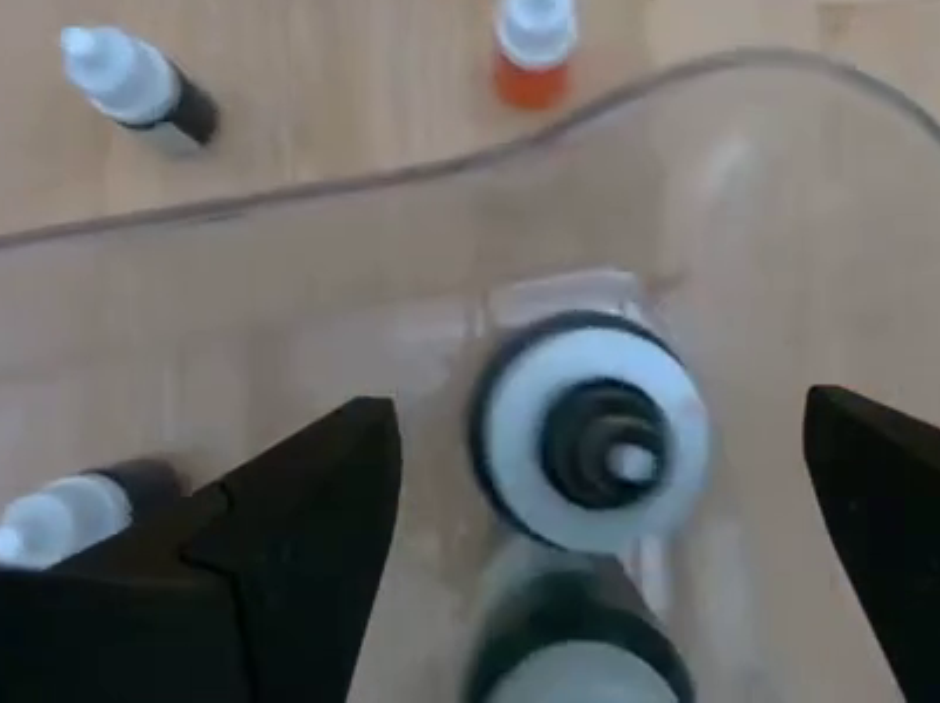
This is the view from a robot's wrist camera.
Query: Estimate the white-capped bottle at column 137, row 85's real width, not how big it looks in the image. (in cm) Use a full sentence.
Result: In reality, the white-capped bottle at column 137, row 85 is 1.7 centimeters wide.
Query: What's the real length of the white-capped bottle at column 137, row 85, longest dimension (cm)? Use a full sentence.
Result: From one end to the other, the white-capped bottle at column 137, row 85 is roughly 4.1 centimeters.
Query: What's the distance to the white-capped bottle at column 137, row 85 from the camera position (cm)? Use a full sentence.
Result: From the viewpoint of this photo, the white-capped bottle at column 137, row 85 is 15.6 centimeters away.
